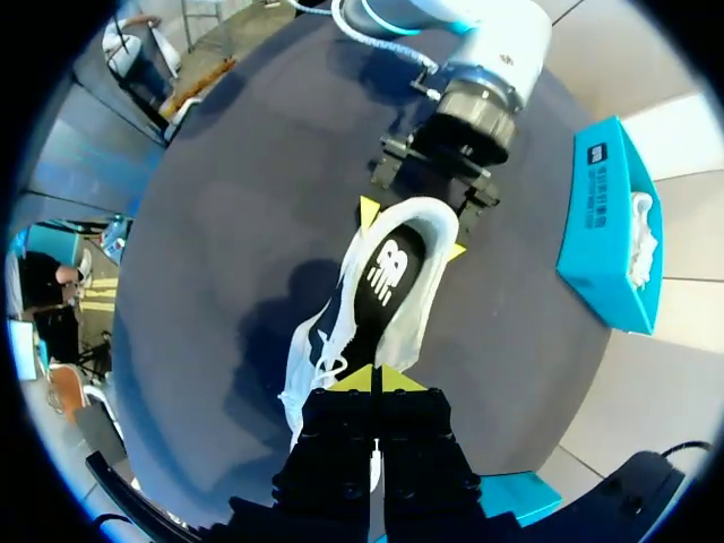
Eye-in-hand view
<question>How far back from the lens is the black insole at <385, 284> in cm?</question>
<answer>Roughly 23.3 cm</answer>
<question>Report the depth difference of point <565, 329> with respect to point <250, 111>. Answer in cm.</question>
<answer>Roughly 9.1 cm</answer>
<question>What's the distance to point <226, 343> from the camera position in cm?</question>
<answer>Roughly 24.6 cm</answer>
<question>Find the real distance, not the image one, between the black insole at <385, 284> and point <226, 343>. Answer in cm.</question>
<answer>Roughly 20.9 cm</answer>
<question>Report the depth value at point <516, 415>. Answer in cm.</question>
<answer>Roughly 31.8 cm</answer>
